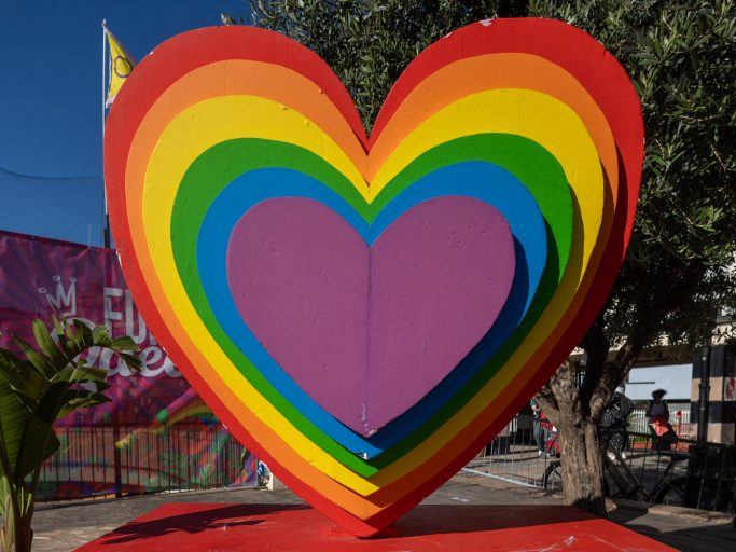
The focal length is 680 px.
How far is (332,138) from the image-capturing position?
362cm

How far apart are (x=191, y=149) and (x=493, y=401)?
6.83 feet

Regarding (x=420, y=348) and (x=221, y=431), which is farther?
(x=221, y=431)

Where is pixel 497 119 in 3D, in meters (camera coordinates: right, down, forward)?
(0.67, -0.81, 3.50)

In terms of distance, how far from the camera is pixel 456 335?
3.37m

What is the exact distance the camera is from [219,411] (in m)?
3.72

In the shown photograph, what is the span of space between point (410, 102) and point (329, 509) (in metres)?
2.24

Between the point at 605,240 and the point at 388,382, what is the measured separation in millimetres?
1354

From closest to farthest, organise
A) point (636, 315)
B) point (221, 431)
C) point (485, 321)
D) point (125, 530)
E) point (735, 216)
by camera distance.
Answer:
point (485, 321) < point (125, 530) < point (735, 216) < point (636, 315) < point (221, 431)

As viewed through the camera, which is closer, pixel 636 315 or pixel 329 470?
pixel 329 470

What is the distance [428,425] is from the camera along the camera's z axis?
3.49 metres

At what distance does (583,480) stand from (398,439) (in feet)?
12.9

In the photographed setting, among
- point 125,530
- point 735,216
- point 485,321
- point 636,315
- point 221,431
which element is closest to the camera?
point 485,321

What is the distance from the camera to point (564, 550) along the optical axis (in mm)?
3558

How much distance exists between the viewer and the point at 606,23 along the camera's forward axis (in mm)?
5328

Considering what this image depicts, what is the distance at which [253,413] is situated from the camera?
3.63 metres

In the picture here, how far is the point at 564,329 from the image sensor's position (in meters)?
3.57

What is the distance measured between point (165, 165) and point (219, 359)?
42.3 inches

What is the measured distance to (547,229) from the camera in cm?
345

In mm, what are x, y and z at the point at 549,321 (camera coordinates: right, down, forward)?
(945, 239, 3526)

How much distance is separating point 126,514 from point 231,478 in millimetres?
2413

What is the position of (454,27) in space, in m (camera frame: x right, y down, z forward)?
(0.80, -2.31, 6.29)
